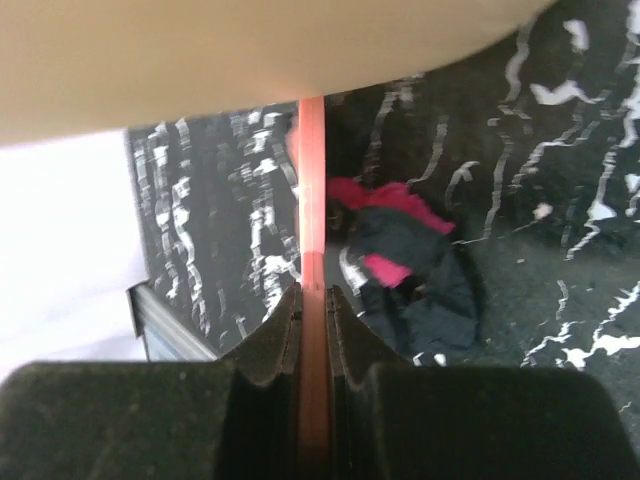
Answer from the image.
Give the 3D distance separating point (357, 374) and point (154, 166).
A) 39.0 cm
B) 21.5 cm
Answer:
A) 39.0 cm
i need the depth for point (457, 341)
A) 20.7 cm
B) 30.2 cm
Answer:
A) 20.7 cm
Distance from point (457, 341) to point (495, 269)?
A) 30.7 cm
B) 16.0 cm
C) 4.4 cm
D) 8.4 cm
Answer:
C) 4.4 cm
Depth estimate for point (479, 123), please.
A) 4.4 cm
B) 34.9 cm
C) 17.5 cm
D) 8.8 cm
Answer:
C) 17.5 cm
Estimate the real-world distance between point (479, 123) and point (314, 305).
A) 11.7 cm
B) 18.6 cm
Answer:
A) 11.7 cm
